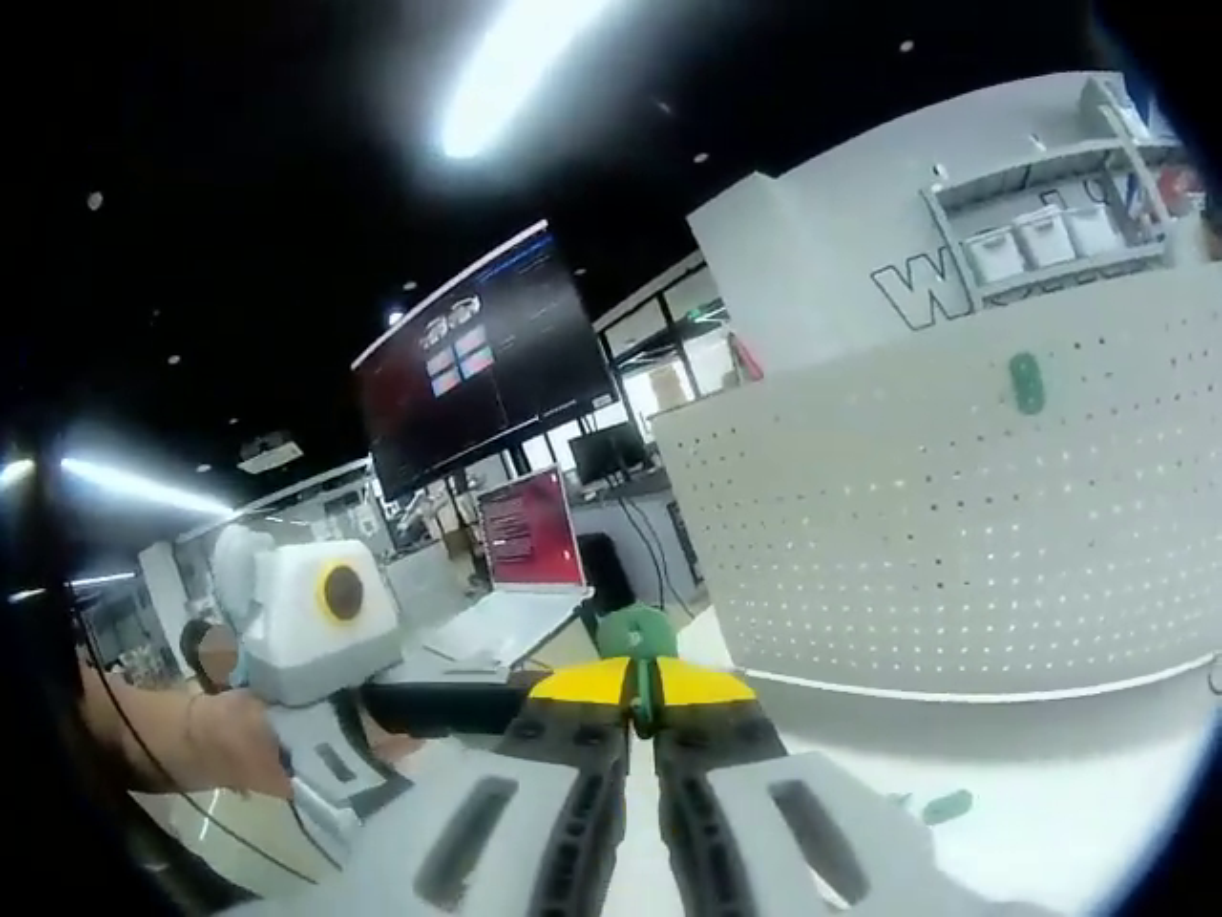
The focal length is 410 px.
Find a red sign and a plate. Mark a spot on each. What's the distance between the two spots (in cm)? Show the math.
Red sign: pixel (531, 535), depth ≈ 80.3 cm
Plate: pixel (955, 535), depth ≈ 25.6 cm
Offset in the image plane ≈ 48.6 cm
Depth offset = 80.3 − 25.6 = 54.7 cm
Total distance = √(offset in the image plane² + depth offset²) = √(48.6² + 54.7²) = 73.2 cm
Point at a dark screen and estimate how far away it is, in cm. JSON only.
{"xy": [459, 373], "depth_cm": 68.7}
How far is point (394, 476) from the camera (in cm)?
78.5
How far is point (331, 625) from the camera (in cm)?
11.8
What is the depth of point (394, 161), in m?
1.241
